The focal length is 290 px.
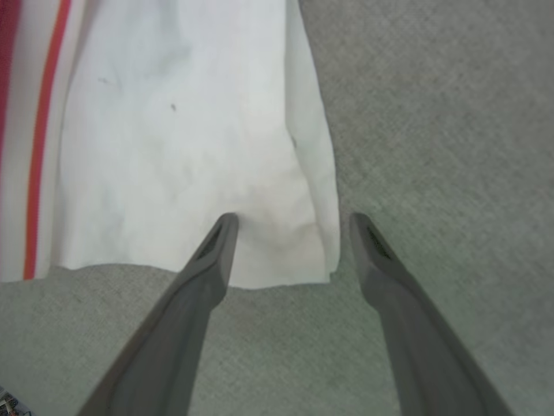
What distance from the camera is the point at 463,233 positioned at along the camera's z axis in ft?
0.352

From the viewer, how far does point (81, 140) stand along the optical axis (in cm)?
10.8

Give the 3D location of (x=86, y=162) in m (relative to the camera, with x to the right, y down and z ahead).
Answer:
(-0.074, -0.018, 0.110)

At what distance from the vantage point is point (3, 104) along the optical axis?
0.315 feet

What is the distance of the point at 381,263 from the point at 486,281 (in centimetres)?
6.6

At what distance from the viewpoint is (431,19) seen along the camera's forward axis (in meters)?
0.093

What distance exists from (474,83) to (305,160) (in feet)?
0.220

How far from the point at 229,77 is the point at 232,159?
0.028m

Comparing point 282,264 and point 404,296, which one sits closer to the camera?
point 404,296

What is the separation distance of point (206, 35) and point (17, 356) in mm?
192

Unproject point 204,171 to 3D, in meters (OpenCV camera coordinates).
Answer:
(-0.027, -0.014, 0.107)

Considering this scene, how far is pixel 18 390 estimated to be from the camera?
0.528ft

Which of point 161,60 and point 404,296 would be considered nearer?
point 404,296

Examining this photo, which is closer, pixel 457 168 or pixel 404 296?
pixel 404 296

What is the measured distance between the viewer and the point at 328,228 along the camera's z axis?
0.357 ft

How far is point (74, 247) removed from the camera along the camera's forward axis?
119 millimetres

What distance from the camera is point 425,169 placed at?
4.05 inches

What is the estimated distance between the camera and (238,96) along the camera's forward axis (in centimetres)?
9.8

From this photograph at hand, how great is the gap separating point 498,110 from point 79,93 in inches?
6.10

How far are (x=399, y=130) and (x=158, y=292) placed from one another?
4.68 inches

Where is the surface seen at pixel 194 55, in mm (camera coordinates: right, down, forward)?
(-29, -53, 98)
